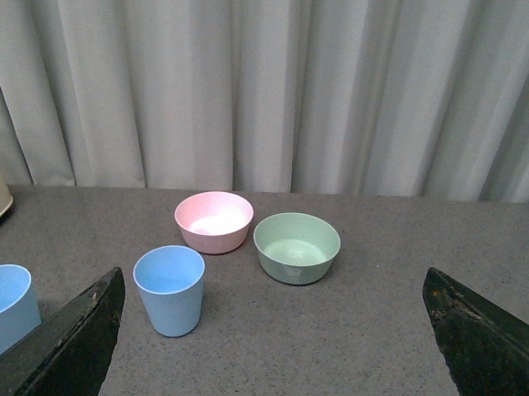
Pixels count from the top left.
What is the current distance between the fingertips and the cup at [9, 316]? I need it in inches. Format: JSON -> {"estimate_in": 13.8}
